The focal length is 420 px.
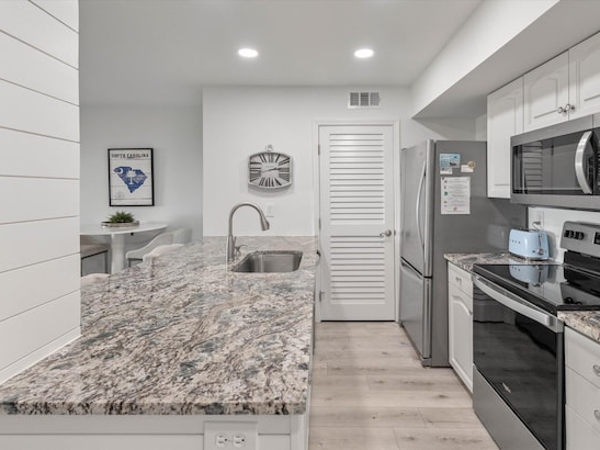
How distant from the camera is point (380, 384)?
9.06ft

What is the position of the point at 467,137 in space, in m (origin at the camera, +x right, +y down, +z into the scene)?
(1.63, -0.85, 4.01)

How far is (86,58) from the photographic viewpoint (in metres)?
3.19

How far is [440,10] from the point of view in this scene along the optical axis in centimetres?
234

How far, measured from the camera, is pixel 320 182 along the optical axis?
4035mm

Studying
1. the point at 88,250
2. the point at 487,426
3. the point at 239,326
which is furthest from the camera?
the point at 88,250

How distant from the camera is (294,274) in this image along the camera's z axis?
2.00 m

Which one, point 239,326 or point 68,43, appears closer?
point 68,43

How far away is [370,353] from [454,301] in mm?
850

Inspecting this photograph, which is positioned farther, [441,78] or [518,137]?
[441,78]

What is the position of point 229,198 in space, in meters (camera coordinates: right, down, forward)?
(-0.67, -0.26, 4.01)

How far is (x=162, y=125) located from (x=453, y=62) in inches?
136

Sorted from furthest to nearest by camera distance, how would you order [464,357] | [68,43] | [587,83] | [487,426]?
1. [464,357]
2. [487,426]
3. [587,83]
4. [68,43]

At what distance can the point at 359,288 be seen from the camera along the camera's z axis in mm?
4089

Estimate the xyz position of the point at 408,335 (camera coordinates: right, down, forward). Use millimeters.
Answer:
(953, 966, 3624)

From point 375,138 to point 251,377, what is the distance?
11.3ft

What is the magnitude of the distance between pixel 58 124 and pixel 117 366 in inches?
22.6

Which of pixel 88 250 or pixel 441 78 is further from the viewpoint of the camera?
pixel 88 250

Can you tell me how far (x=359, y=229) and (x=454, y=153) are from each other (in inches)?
52.1

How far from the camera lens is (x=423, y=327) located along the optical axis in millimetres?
3101

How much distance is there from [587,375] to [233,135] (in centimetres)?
335

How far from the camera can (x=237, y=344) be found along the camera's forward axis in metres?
1.09

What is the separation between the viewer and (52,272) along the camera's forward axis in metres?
0.97
